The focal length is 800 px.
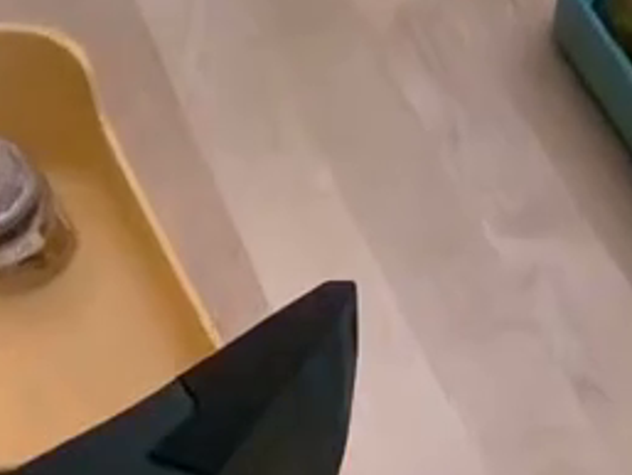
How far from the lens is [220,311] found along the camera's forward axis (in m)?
0.326

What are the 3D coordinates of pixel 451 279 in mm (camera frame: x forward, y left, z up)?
(331, -57, -17)

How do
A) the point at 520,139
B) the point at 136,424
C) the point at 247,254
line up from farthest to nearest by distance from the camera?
the point at 520,139 > the point at 247,254 > the point at 136,424

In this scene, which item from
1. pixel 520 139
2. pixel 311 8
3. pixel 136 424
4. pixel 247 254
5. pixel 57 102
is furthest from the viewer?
pixel 311 8

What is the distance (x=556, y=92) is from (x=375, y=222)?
11.3 centimetres

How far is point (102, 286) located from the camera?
329 millimetres

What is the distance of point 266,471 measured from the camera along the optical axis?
0.244ft

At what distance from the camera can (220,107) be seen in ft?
1.192

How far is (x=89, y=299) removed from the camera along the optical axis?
0.326 meters

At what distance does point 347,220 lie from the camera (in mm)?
342

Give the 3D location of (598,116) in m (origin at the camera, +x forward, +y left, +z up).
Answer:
(0.362, -0.135, 0.057)

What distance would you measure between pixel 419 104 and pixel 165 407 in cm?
30.7

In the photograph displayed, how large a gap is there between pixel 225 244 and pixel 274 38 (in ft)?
0.348

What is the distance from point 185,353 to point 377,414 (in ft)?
0.248

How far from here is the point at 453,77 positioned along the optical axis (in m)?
0.371

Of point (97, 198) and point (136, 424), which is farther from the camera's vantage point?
point (97, 198)

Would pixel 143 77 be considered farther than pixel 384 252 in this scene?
Yes

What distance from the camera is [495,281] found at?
0.331 meters

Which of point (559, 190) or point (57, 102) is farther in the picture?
point (559, 190)

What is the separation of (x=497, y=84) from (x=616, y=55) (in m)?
0.067

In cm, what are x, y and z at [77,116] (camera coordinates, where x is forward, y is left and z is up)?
(30.5, 8.4, 4.4)

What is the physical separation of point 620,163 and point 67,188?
0.239 metres

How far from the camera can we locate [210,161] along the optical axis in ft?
1.156
